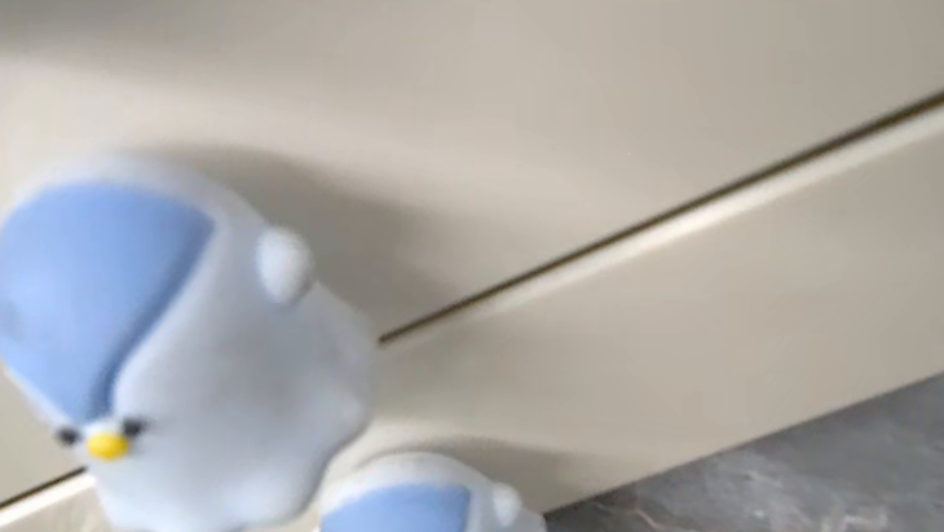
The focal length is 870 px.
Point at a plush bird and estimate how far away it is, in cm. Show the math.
Pixel: (180, 351)
Endpoints: (65, 172), (299, 512)
Apparent span = √((299 − 65)² + (512 − 172)²) = 413 px
Physical span ≈ 3.3 cm
Distance from the camera = focal length × physical span / apparent span = 870 × 3.3 / 413 = 7.0 cm
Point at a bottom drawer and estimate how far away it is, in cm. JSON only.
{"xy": [878, 259], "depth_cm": 9.5}
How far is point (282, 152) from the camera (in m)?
0.072
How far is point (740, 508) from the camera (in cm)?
12.5
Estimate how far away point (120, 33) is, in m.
0.062
